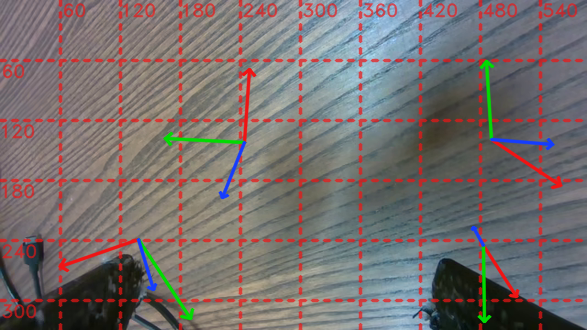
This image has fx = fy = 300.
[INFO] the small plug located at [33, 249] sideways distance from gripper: Left by 0.24 m
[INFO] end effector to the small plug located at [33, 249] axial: 0.14 m
